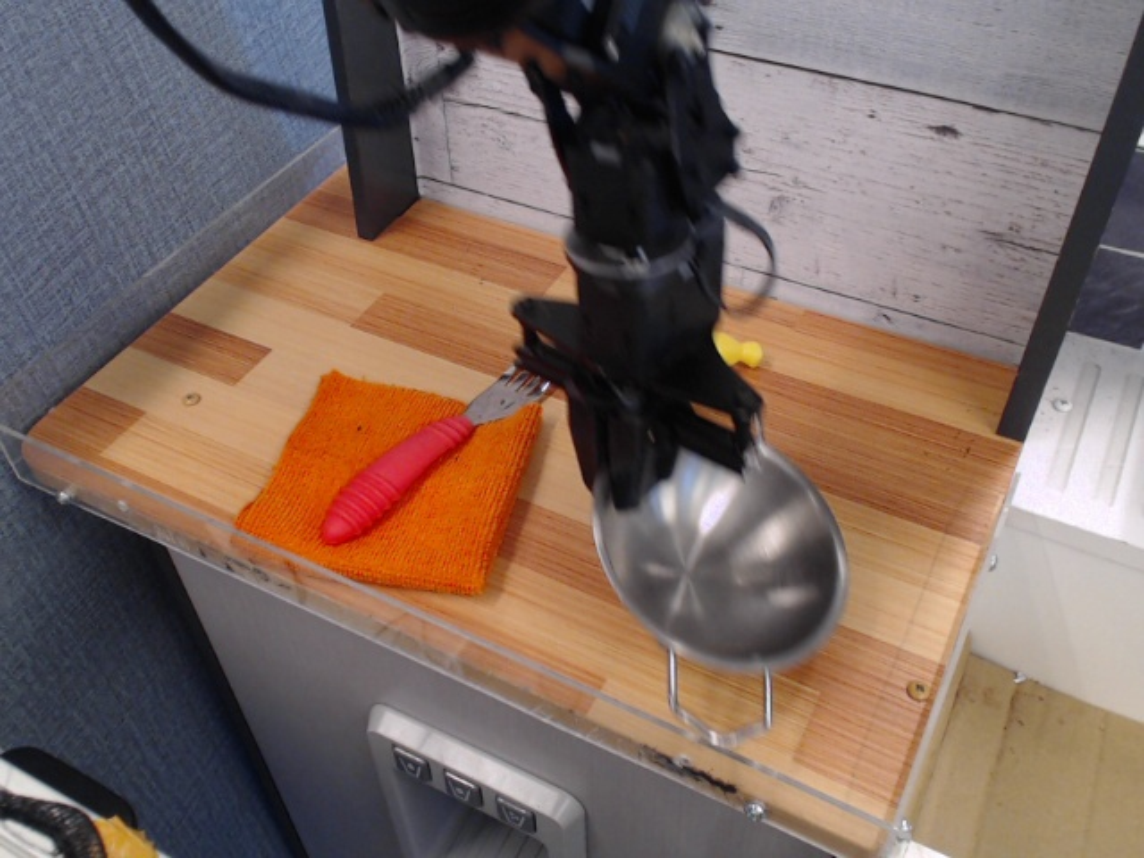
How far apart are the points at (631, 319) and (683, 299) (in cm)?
2.2
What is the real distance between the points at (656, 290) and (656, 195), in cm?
3.3
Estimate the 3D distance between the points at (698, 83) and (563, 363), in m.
0.125
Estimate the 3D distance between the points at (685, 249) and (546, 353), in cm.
8.6
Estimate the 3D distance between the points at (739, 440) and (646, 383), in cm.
3.5
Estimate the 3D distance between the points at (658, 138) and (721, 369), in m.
0.081
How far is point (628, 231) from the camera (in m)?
0.320
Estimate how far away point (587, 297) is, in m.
0.347
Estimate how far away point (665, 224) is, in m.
0.323
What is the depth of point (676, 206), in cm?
32.1
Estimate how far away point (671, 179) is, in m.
0.316
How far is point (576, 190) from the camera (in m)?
0.321
